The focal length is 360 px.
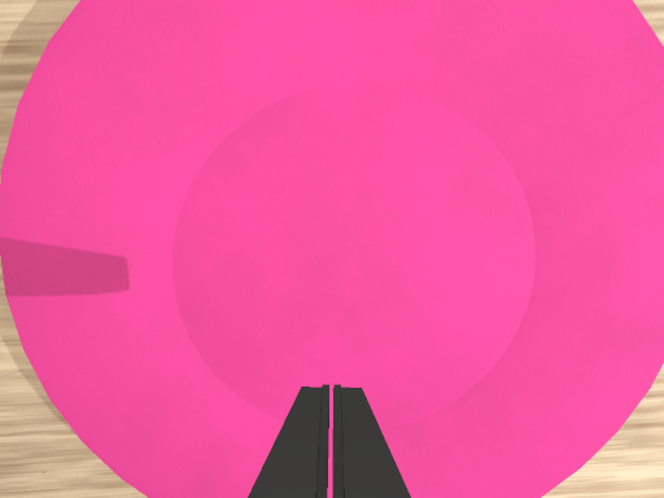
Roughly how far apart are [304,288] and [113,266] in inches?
2.83

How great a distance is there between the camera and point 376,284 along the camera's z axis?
14.8cm

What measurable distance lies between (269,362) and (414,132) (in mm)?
109

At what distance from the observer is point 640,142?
0.416ft

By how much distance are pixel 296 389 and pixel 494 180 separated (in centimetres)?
11.8

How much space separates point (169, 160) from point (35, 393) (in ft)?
0.400

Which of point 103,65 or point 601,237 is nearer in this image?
point 103,65

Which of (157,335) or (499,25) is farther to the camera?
(157,335)

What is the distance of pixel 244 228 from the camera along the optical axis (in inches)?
5.53

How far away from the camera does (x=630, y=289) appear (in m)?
0.141

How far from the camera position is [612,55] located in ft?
0.390

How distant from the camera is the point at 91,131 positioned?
121 millimetres

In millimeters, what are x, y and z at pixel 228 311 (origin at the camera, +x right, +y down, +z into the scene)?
(-42, 26, 148)

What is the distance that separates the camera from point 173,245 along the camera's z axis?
14.1 centimetres

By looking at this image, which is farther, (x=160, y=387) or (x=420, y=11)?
(x=160, y=387)

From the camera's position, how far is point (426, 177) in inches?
5.42

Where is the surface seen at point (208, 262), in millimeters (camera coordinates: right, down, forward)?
(-49, 5, 143)
